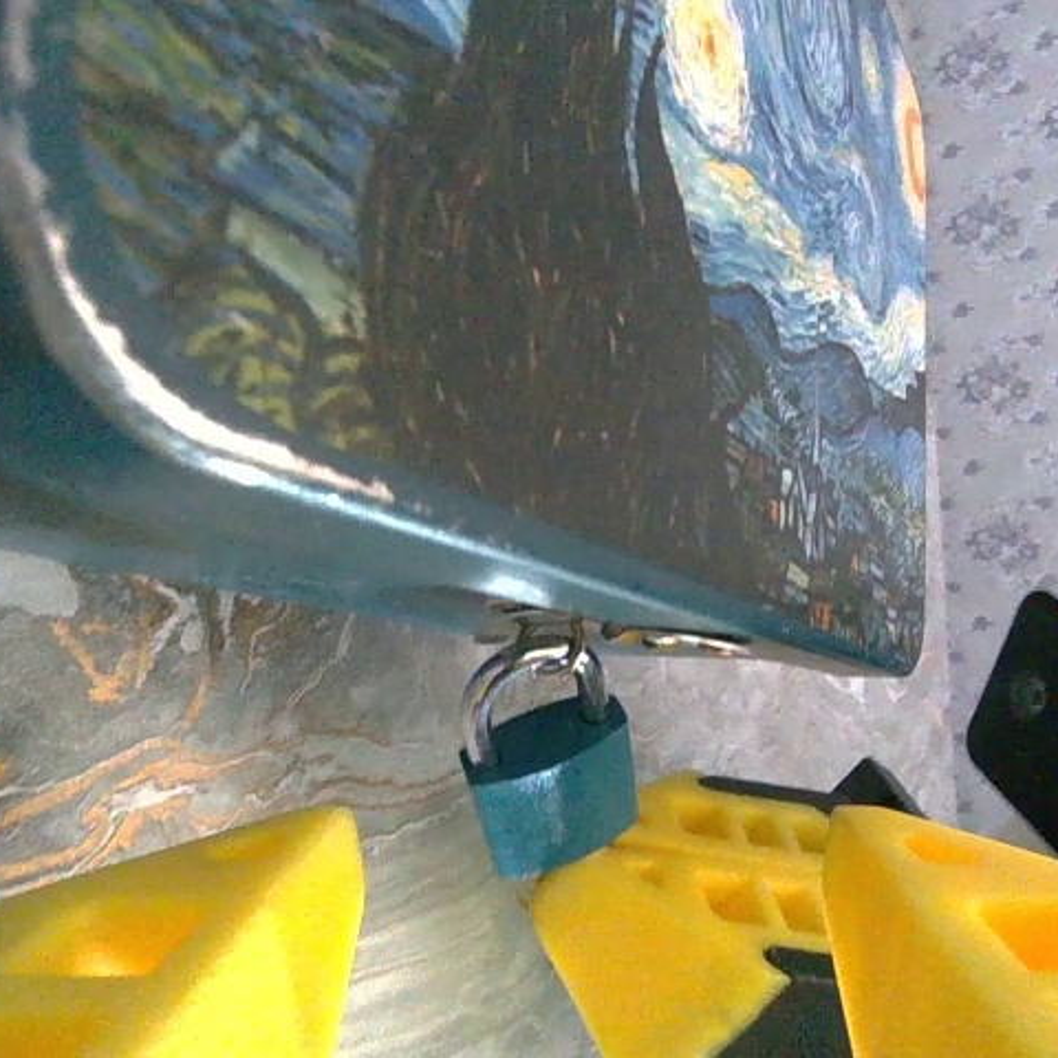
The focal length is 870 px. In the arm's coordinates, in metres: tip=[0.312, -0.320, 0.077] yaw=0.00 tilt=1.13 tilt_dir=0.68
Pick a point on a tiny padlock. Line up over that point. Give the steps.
Tiny padlock: pixel (552, 776)
Spot straight below the gripper: (233, 807)
Error right in the picture ≈ 0.022 m
Error up in the picture ≈ 0.004 m
Picture right, in the arm's axes = (cos(yaw), sin(yaw)) = (cos(0.00), sin(0.00)) = (1.000, 0.000)
Picture up, in the arm's axes = (-sin(yaw), cos(yaw)) = (0.000, 1.000)
Move = error right × picture right + error up × picture up = 0.022 × (1.000, 0.000) + 0.004 × (0.000, 1.000) = (0.022, 0.004) m
New position = tip + move = (0.312, -0.320) + (0.022, 0.004) = (0.334, -0.316) m
Length of the move = √(0.022² + 0.004²) = 0.022 m
Already lined up (within 0.02 m)? 0.022 ≥ 0.02, so no
